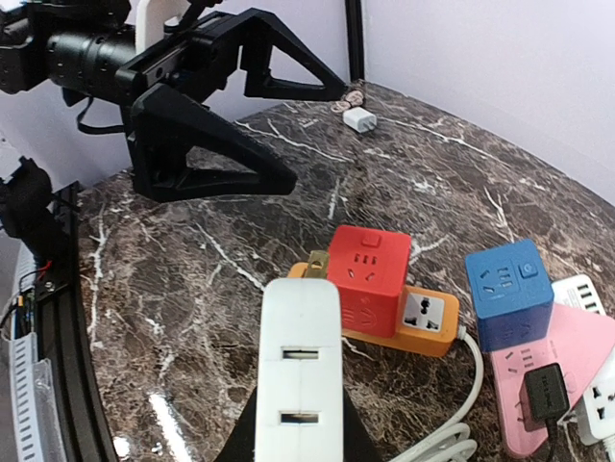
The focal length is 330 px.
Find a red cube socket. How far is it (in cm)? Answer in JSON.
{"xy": [368, 264], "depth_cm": 22.7}
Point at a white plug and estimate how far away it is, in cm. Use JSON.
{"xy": [300, 404], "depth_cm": 5.6}
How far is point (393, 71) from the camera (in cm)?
70.1
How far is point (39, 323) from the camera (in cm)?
31.7
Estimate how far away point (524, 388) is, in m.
0.166
